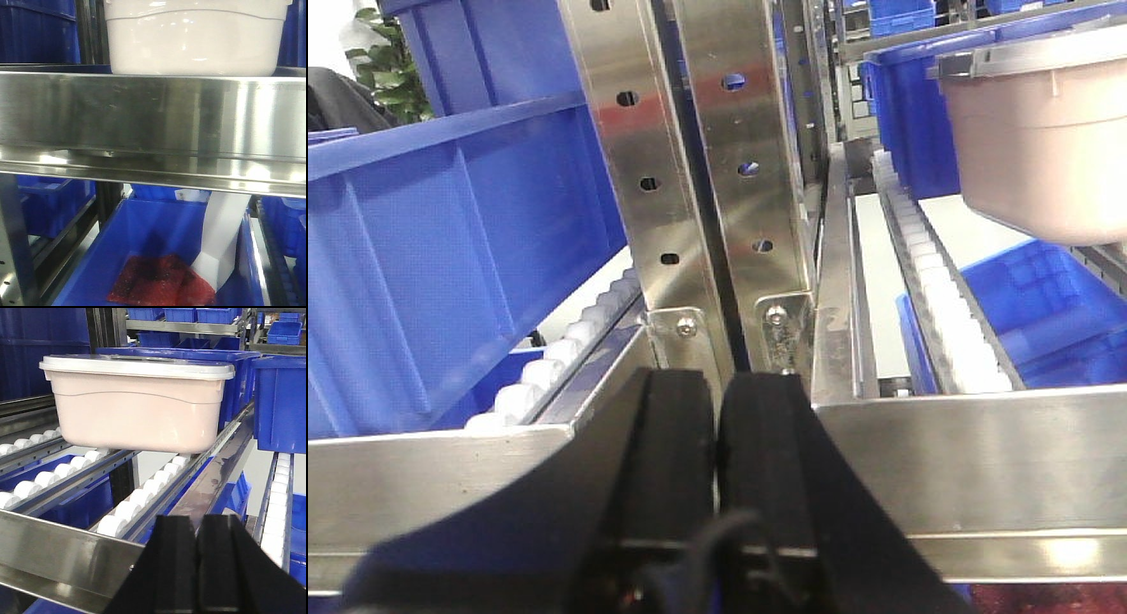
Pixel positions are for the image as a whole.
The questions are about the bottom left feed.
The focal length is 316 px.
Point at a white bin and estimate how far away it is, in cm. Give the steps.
Location: (136, 404)
Edges: (54, 398), (219, 408)
Size in pixels = sqrt((219 - 54)**2 + (408 - 398)**2) = 165 px
True size ~ 27.1 cm
Distance from the camera = focal length * true size / size in pixels = 316 * 27.1 / 165 = 51.9 cm
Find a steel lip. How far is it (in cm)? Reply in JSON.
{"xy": [53, 543], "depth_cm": 30.1}
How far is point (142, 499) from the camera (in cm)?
40.2
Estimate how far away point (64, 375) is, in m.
0.49
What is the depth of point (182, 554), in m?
0.09
